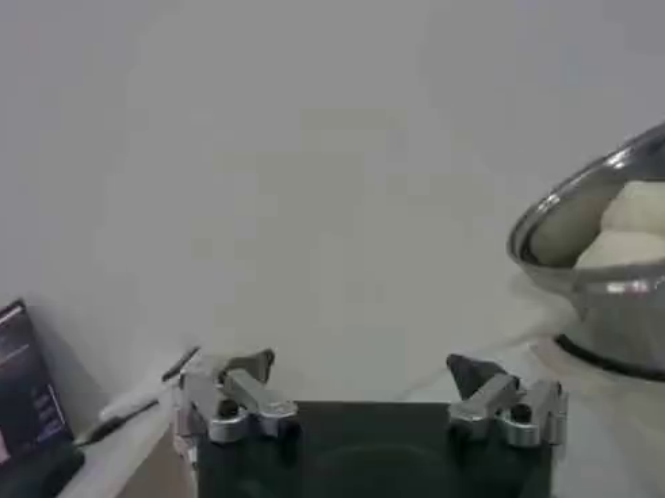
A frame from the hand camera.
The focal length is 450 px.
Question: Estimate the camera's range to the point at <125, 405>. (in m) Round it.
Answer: 0.67 m, roughly.

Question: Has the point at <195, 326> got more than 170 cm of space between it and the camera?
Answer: No

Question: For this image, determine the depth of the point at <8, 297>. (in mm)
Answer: Maybe 753 mm.

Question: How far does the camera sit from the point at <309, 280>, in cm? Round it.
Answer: Around 69 cm.

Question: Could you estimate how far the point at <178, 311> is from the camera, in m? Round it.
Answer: I'd say 0.73 m.

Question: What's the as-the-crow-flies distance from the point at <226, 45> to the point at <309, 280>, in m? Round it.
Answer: Best guess: 0.36 m.

